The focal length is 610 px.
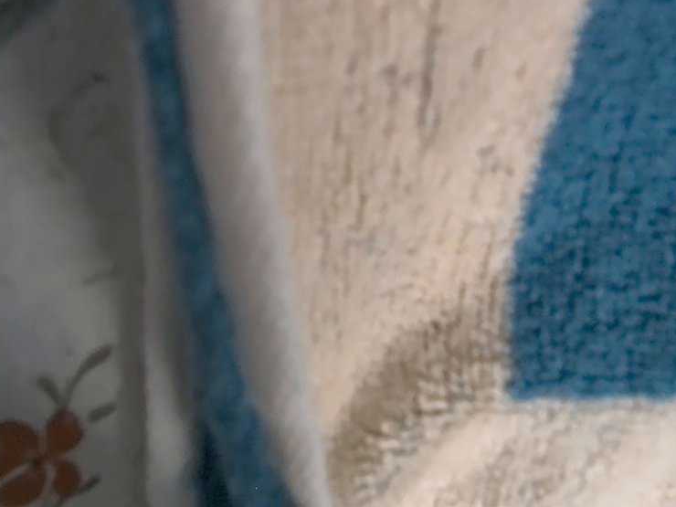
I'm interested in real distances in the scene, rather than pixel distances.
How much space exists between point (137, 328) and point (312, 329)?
21 millimetres

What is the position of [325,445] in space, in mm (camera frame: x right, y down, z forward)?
(-2, 24, 83)

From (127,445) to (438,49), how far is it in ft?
0.182

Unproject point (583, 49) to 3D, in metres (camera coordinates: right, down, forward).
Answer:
(0.024, -0.019, 0.062)

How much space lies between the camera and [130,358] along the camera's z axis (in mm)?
70

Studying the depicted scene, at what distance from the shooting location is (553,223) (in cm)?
7.3

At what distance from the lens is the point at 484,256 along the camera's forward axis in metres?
0.074

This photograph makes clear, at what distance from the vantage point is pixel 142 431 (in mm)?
74

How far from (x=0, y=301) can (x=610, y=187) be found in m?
0.067

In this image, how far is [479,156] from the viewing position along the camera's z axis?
0.066 meters

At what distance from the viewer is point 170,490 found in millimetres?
78

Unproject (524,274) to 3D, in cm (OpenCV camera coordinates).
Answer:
(2.2, 0.2, 7.6)

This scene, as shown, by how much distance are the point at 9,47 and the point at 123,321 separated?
29mm

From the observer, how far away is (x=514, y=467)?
0.092 meters

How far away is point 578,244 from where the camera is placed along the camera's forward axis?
0.245ft

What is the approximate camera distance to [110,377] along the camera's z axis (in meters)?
0.070

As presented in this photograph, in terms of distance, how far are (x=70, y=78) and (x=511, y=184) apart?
4.6 centimetres
